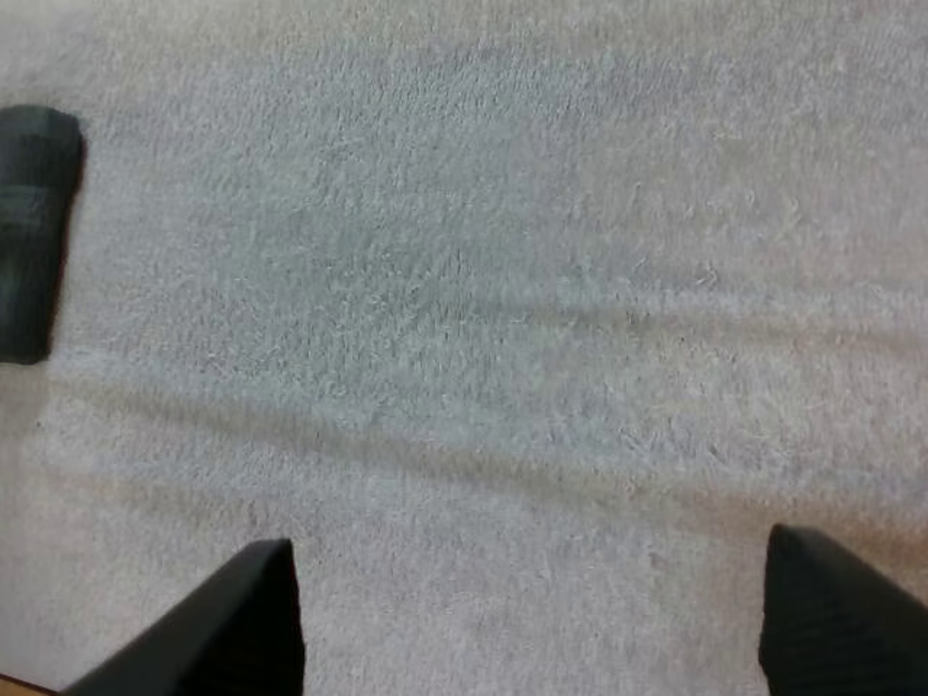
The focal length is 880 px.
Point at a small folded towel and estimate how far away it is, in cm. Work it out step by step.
Location: (35, 234)
Edge pixels: (42, 106), (42, 360)
Apparent size = 360 − 106 = 254 px
True size ≈ 15.7 cm
Depth = focal length × true size / apparent size = 880 × 15.7 / 254 = 54.4 cm
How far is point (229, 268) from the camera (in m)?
0.492
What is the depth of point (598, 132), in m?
0.420
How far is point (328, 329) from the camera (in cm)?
45.3
